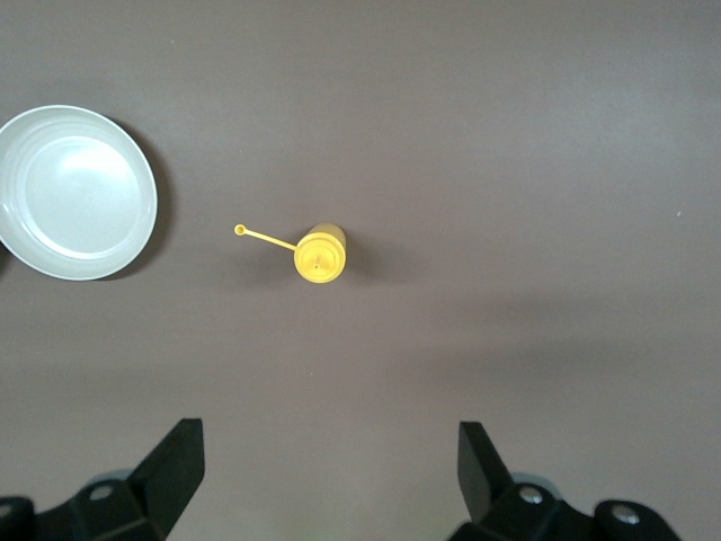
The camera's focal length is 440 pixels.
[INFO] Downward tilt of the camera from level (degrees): 80
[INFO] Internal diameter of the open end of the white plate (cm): 19
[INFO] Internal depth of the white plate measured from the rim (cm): 2
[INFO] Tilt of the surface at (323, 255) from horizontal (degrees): 8
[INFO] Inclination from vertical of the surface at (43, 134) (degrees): 69
